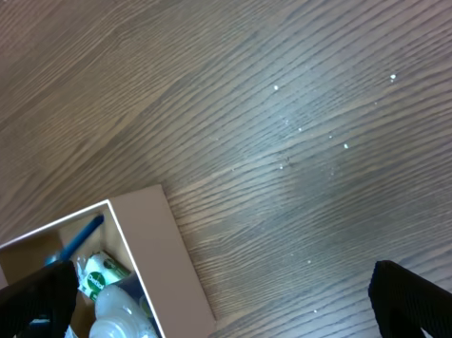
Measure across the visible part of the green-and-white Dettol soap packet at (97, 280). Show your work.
Actual span ≈ 6.1 cm
Opposite edges: (86, 295), (113, 260)
Span in pixels = √((113 - 86)² + (295 - 260)²) = 44 px
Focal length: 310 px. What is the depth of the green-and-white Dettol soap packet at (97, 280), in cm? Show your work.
Depth = focal length × actual span / span in pixels = 310 × 6.1 / 44 = 43.0 cm
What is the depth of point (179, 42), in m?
0.367
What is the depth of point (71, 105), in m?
0.420
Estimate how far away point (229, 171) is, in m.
0.362
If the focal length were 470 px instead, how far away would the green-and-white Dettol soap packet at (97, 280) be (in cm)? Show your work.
Depth = focal length × actual span / span in pixels = 470 × 6.1 / 44 = 65.2 cm
